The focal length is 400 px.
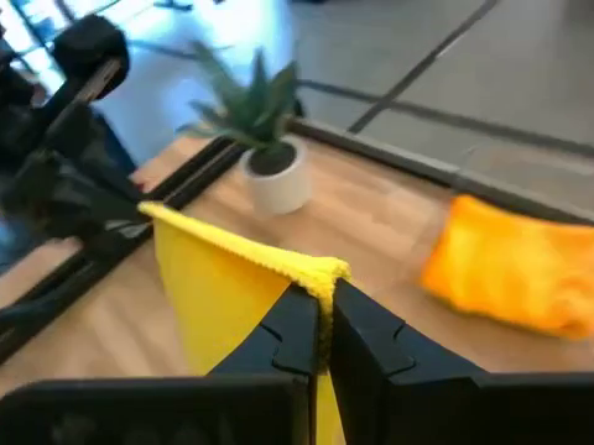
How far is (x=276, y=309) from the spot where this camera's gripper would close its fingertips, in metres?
0.032

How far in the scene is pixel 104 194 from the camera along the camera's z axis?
0.772 ft

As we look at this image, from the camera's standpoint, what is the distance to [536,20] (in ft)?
7.639

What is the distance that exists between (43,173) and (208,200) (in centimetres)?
46.3

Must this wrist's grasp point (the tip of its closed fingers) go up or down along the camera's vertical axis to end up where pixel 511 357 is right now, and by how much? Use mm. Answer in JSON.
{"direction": "down", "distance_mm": 117}

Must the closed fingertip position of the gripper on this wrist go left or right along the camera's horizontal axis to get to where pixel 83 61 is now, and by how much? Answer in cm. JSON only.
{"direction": "left", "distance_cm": 13.7}

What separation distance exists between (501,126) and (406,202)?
1534 mm

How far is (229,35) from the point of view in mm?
3393

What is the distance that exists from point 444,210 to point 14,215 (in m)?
0.477

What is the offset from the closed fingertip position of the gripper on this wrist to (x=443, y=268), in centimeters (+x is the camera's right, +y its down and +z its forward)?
(14.2, 2.9, 30.7)

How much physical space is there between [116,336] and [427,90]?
6.729 ft

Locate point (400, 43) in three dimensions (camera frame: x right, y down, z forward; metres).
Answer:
(0.653, -1.132, 2.547)

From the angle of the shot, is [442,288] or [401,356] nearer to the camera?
[401,356]

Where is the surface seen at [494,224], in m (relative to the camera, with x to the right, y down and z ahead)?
(0.213, 0.002, 0.436)

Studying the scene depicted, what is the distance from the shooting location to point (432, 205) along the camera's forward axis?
0.549 metres

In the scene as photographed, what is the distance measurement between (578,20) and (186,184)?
2.539 meters

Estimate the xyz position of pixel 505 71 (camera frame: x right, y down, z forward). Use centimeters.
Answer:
(107.7, -78.3, 208.2)

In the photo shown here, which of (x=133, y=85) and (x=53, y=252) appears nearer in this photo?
(x=53, y=252)

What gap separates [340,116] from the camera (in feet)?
7.196

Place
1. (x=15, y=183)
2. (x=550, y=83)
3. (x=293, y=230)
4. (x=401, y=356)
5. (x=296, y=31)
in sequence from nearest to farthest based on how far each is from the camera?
(x=401, y=356) < (x=15, y=183) < (x=293, y=230) < (x=550, y=83) < (x=296, y=31)

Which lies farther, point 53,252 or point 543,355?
point 53,252

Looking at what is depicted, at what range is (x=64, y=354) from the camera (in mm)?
545

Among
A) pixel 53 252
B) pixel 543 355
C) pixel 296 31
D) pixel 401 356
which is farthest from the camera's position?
pixel 296 31

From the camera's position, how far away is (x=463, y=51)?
2.305 meters

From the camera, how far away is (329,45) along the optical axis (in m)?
2.788

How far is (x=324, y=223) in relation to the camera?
579mm

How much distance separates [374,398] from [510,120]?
207.3 cm
